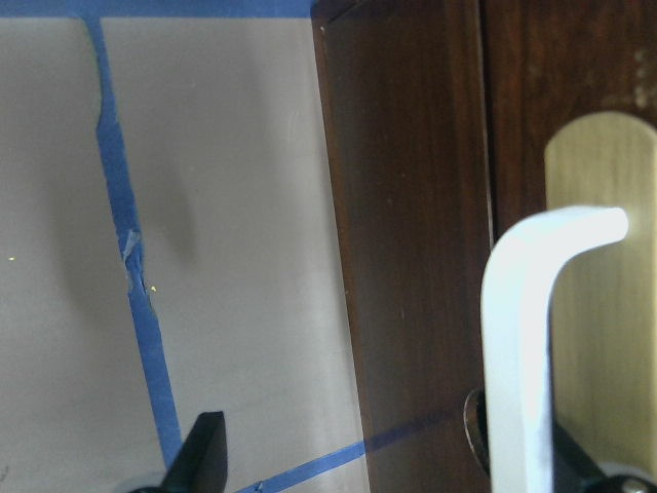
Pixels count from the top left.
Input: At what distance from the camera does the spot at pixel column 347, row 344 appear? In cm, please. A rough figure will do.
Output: Looks like 28 centimeters.
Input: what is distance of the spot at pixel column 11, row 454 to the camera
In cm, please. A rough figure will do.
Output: About 22 centimeters.
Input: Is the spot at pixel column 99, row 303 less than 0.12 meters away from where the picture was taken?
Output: no
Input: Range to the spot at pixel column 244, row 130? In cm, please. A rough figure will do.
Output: I'd say 24 centimeters.
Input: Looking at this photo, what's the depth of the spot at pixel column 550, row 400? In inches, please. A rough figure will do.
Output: It's roughly 4 inches from the lens.
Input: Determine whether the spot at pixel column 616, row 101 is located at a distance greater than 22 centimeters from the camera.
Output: no
